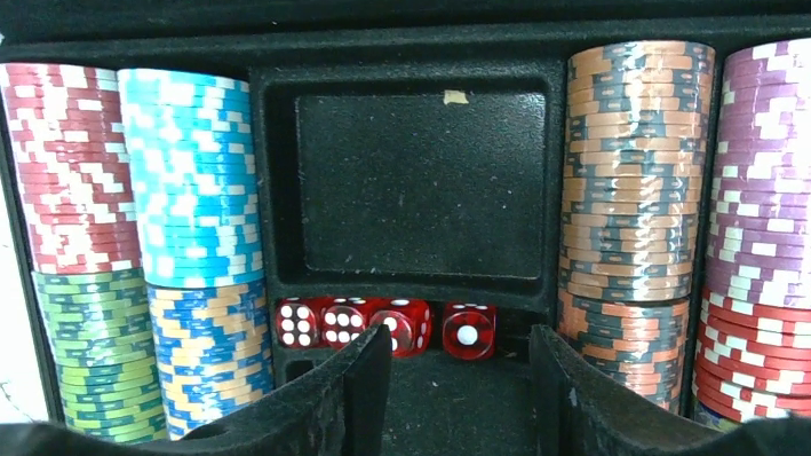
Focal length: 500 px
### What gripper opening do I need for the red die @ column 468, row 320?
1.8 centimeters

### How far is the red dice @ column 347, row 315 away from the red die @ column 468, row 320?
4.3 centimeters

